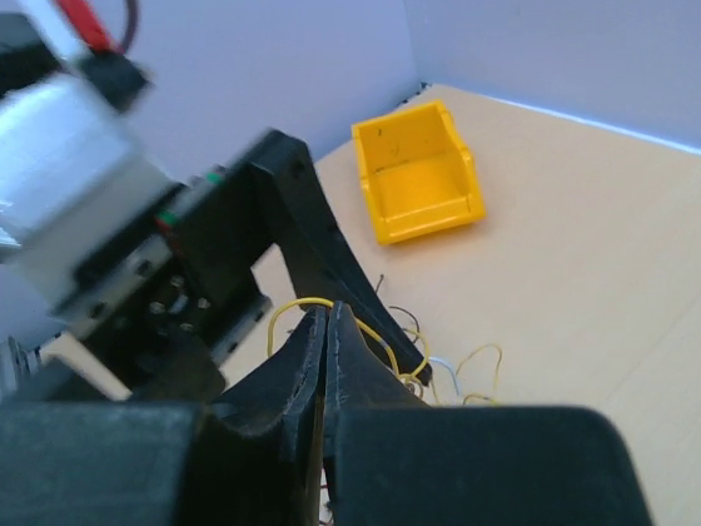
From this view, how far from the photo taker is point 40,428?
0.109 ft

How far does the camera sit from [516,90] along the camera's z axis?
0.701 meters

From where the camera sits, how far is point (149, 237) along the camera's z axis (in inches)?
6.97

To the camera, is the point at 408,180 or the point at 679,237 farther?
the point at 408,180

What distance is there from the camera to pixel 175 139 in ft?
2.135

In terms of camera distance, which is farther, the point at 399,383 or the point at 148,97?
the point at 148,97

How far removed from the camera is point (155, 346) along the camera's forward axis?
194mm

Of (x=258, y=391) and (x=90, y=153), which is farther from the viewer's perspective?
(x=90, y=153)

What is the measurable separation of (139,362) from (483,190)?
18.98 inches

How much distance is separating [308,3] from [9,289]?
545mm

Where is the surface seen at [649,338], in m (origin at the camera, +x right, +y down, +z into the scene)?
(0.244, 0.062, 0.403)

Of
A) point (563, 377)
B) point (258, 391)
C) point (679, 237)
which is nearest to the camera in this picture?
point (258, 391)

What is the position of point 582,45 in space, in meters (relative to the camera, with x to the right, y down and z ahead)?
(0.275, -0.257, 0.577)

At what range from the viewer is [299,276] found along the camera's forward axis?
0.216 meters

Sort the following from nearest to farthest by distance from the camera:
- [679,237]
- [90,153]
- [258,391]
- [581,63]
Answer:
1. [258,391]
2. [90,153]
3. [679,237]
4. [581,63]

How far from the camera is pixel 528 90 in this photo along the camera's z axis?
0.683 meters

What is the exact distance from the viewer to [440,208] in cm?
52.6

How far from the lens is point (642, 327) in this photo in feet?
1.349

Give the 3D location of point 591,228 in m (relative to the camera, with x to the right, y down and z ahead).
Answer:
(0.245, -0.035, 0.500)

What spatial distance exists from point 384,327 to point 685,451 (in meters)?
0.271

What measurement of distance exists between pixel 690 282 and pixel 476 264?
18.6 centimetres

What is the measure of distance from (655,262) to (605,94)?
0.252 metres

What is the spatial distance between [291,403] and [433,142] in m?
0.602
